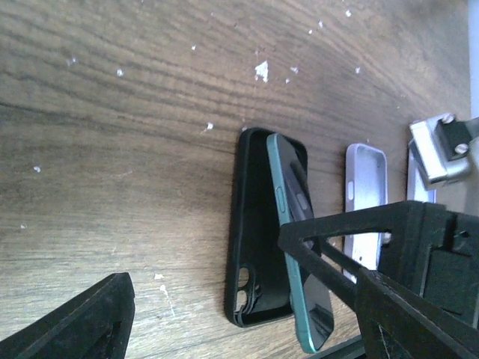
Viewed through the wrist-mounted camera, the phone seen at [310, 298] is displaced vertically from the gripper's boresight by 7 cm down.
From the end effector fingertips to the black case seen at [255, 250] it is 14 cm.
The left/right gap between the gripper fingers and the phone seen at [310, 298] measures 4 cm to the right.
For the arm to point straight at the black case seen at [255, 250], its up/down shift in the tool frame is 8 cm down.
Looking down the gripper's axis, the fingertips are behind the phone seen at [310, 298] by 6 cm.
